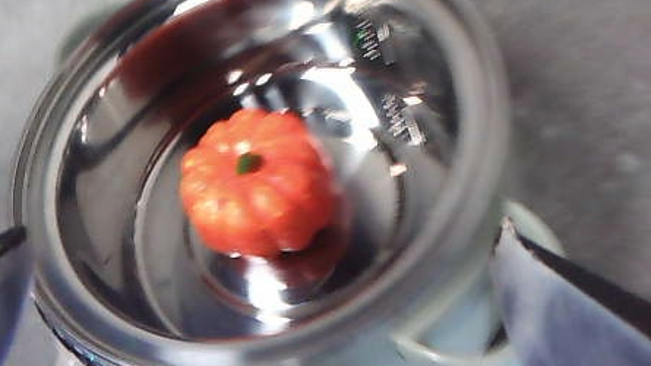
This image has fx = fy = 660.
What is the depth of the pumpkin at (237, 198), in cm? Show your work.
Physical size ≈ 7.6 cm
Edge pixels: (190, 225), (320, 152)
Apparent size = √((320 - 190)² + (225 - 152)²) = 149 px
Distance from the camera = focal length × physical size / apparent size = 660 × 7.6 / 149 = 33.7 cm
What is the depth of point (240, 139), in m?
0.340
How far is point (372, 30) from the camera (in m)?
0.350
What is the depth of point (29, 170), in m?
0.331
